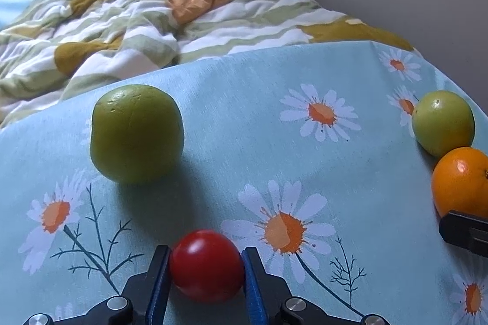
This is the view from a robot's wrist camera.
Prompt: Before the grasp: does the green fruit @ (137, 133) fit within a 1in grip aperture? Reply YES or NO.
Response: NO

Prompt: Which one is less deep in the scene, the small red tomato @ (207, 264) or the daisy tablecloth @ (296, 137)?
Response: The nearer one is the small red tomato.

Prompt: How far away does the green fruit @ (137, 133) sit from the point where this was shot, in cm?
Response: 12.0cm from the camera.

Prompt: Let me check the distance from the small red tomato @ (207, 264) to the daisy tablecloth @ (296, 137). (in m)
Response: The distance is about 0.107m.

